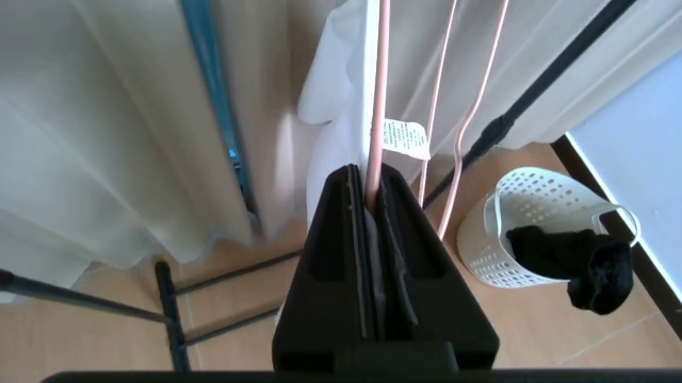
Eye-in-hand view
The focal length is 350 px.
- Tell me the distance between the camera and the surface at (628, 72). Report lengths in cm.
= 113.5
- Given 90 cm, is the surface at (629, 123) nearer the camera than that?
= No.
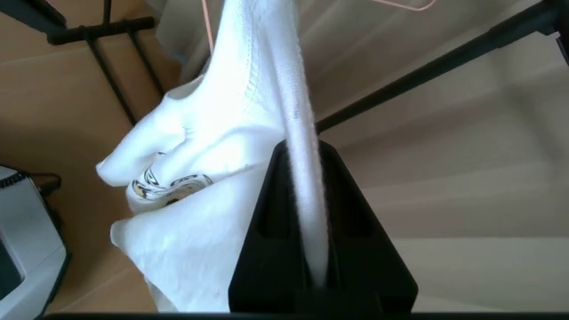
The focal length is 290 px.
- Tell me the distance between the camera and the surface at (396, 168). Report lengths in cm.
= 72.0
- Given 50 cm, is the surface at (124, 51) nearer the camera than that?
= No.
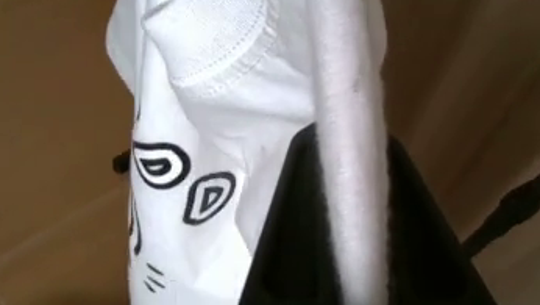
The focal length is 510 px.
- Tell me the distance between the camera and the surface at (8, 288). Report lengths in cm.
= 118.1
- Given 61 cm, is the surface at (7, 39) nearer the camera than that?
= No.
